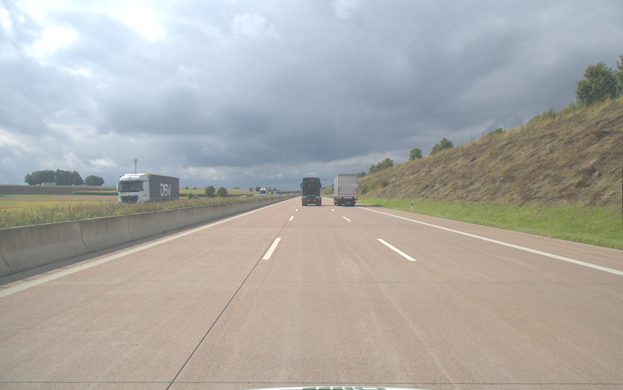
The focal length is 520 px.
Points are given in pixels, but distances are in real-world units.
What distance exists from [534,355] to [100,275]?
7.68m

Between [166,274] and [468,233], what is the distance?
45.2 feet

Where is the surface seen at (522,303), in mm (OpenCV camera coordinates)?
(2938, 1516, 7491)

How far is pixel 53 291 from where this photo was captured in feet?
26.7

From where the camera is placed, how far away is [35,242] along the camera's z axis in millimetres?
10968

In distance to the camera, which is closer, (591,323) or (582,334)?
(582,334)

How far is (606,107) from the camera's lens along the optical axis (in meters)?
44.9

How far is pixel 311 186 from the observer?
2765 inches

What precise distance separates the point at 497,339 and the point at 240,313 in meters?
3.13

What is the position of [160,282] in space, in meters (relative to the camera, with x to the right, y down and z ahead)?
(-2.67, 1.48, 8.97)

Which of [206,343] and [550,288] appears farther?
[550,288]

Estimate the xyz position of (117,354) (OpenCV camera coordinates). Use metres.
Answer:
(-1.89, 1.47, 4.97)

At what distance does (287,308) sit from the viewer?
707 cm

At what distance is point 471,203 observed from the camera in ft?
148

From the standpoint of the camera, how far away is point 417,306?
7248mm

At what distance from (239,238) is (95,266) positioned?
7204 millimetres

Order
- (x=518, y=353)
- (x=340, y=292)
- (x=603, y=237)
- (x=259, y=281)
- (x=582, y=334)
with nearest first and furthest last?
(x=518, y=353) → (x=582, y=334) → (x=340, y=292) → (x=259, y=281) → (x=603, y=237)

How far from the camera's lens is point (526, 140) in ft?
180

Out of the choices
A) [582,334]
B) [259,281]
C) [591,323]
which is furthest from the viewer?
[259,281]

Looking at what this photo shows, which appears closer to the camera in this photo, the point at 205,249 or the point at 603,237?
the point at 205,249

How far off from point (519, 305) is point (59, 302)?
6.42 m

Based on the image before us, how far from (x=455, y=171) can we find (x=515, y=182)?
25553 mm

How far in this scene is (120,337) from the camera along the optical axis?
18.2ft
